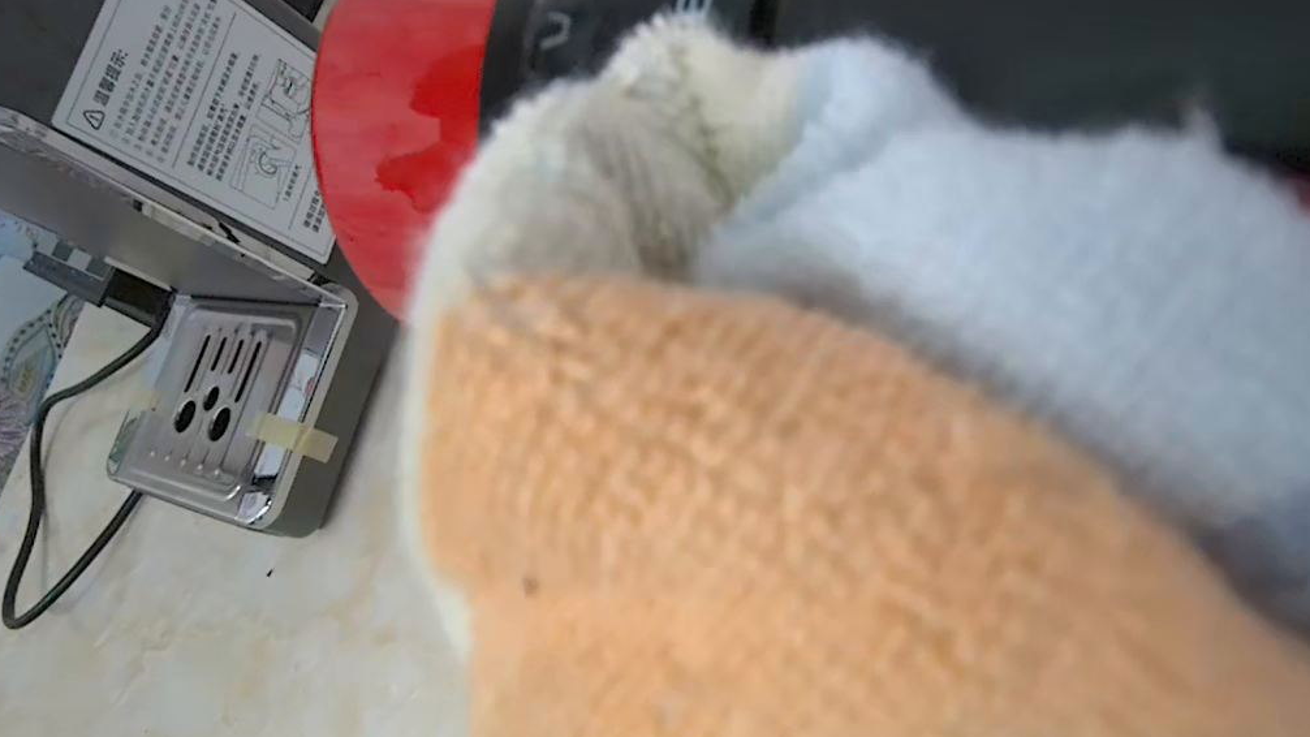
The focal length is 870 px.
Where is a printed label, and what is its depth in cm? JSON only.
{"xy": [190, 87], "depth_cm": 35.7}
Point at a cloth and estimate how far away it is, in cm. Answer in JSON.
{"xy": [650, 468], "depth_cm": 5.5}
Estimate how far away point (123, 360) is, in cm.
57.2
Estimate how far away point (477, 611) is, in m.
0.06
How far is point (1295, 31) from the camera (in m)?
0.07
